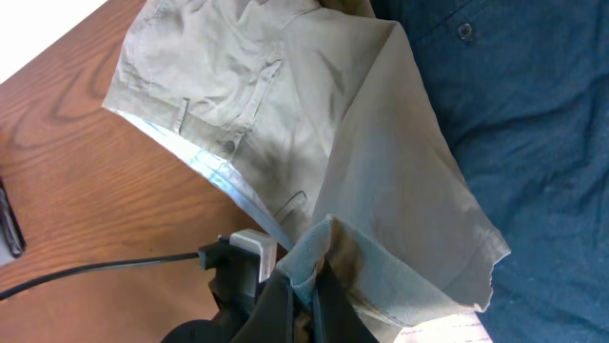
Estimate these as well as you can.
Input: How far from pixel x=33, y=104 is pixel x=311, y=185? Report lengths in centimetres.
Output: 49.6 centimetres
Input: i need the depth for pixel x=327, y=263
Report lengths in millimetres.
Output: 87 millimetres
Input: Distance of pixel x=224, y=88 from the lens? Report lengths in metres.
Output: 0.391 metres
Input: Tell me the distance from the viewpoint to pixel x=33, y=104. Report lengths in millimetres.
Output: 512 millimetres
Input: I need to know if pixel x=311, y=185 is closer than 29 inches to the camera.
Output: yep
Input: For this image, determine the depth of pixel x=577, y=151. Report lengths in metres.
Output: 0.288 metres
